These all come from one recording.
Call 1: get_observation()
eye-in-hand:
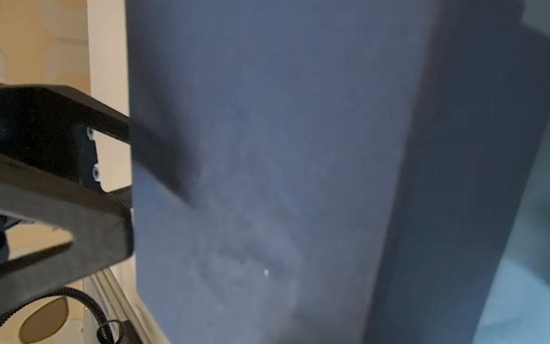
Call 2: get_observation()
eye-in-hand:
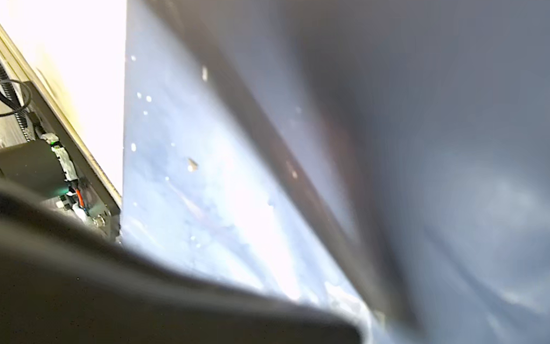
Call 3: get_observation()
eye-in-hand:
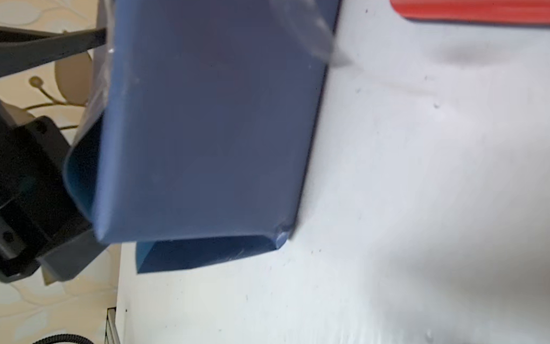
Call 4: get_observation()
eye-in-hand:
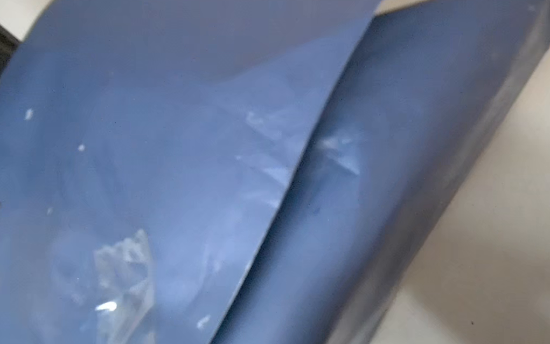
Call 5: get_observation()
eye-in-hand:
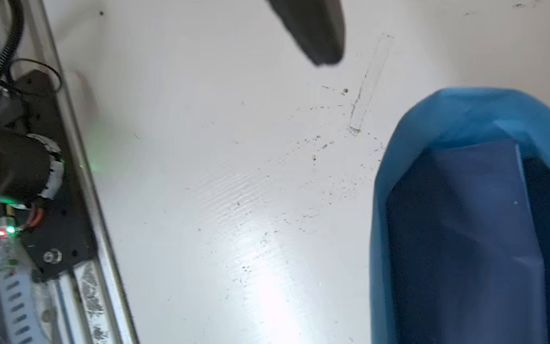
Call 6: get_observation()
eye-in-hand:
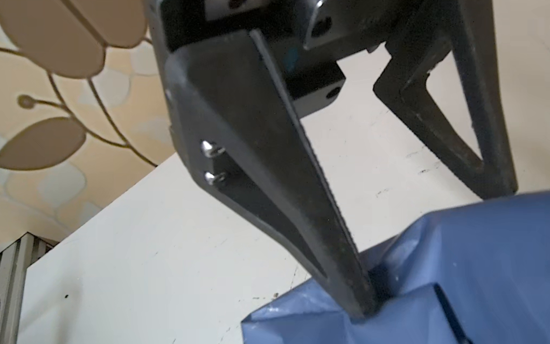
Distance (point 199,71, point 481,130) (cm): 9.8
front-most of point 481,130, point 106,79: point 481,130
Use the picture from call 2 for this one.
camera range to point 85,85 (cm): 35.7
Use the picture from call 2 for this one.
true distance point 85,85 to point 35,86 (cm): 16.4
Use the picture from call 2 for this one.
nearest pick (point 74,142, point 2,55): point 74,142
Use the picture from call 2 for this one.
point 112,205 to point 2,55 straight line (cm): 24.4
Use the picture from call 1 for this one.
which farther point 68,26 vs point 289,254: point 68,26
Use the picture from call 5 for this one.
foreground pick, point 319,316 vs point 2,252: point 319,316
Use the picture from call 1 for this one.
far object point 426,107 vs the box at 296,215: box at 296,215
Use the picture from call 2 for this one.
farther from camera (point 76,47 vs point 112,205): point 112,205
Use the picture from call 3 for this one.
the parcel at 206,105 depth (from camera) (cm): 13.4
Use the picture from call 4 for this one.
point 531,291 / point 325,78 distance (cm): 10.0
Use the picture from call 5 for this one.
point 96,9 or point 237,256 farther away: point 96,9
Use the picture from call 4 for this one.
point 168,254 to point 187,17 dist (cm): 6.3
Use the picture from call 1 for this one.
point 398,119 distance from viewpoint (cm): 5.7
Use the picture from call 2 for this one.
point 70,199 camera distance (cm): 48.2
